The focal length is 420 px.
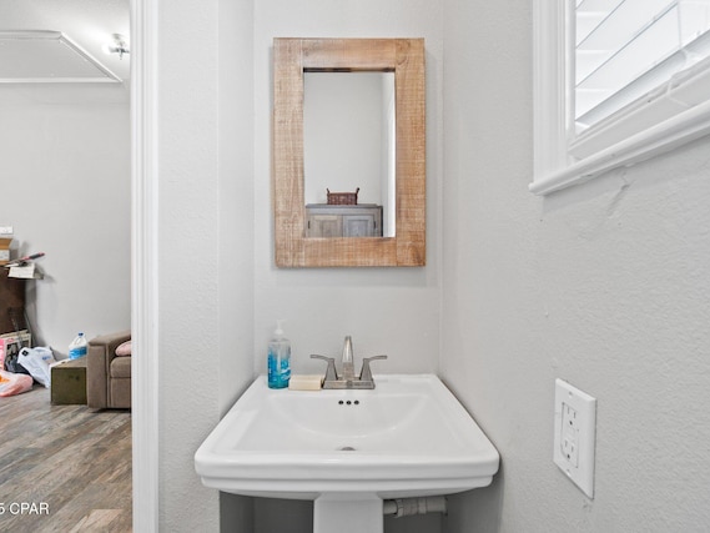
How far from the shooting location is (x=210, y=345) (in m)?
1.04

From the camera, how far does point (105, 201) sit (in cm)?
411

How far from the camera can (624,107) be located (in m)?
0.47

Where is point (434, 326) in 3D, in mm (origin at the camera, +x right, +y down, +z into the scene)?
(269, 201, 1408)

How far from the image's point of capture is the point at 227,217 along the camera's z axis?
112cm

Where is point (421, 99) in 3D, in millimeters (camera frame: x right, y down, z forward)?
(216, -547, 1369)

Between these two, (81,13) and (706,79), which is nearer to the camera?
(706,79)

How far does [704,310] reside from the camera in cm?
35

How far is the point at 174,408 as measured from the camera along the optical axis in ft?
3.40

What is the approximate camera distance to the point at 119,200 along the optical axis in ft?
13.4

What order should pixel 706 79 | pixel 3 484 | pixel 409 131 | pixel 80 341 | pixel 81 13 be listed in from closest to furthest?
1. pixel 706 79
2. pixel 409 131
3. pixel 3 484
4. pixel 81 13
5. pixel 80 341

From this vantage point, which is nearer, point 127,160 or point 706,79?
point 706,79

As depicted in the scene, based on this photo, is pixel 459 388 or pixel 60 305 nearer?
pixel 459 388

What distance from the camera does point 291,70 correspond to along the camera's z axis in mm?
1359

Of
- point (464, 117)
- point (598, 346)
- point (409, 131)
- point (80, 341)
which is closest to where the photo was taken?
point (598, 346)

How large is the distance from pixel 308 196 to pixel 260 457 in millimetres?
826

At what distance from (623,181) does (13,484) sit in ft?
9.70

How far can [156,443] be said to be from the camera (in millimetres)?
1016

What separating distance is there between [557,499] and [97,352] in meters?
3.42

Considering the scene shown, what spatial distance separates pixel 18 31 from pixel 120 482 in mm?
2913

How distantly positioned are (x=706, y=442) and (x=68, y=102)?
5129 millimetres

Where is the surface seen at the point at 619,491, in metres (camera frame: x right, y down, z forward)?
(0.29, 0.25, 0.46)

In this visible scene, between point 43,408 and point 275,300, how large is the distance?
3.05m
